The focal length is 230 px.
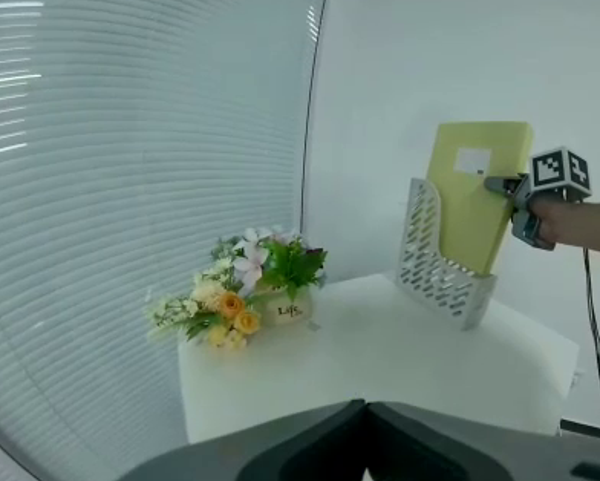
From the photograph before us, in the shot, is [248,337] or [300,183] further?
[300,183]

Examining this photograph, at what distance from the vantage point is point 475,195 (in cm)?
40.8

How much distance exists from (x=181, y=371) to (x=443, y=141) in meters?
0.73

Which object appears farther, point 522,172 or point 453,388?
point 522,172

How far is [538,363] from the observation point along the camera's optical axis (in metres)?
0.26

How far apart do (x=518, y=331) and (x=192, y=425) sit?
698 mm

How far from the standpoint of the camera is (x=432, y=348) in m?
0.36

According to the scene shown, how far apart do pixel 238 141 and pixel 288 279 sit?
502mm

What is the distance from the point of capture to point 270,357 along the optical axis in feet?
1.23

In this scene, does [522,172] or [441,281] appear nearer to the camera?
[522,172]

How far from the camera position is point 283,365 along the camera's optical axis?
354 mm

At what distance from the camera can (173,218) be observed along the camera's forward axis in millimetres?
623

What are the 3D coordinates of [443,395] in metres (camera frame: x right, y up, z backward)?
(0.209, -0.235, -0.251)

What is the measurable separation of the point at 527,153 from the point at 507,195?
4.15 inches

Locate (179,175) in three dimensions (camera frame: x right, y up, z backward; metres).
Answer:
(-0.315, 0.174, -0.613)

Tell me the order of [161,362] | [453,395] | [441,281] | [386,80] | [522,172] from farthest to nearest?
[386,80] > [161,362] > [441,281] > [522,172] > [453,395]

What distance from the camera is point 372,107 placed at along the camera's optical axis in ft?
3.10

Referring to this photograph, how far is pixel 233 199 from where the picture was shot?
764 mm

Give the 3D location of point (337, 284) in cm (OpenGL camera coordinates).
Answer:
(10.5, -12.4, -64.9)

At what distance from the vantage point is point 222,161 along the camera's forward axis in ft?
2.31

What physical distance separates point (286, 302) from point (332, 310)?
12.8cm

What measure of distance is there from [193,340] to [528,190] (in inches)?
25.69

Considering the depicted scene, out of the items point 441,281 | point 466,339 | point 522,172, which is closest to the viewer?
point 522,172
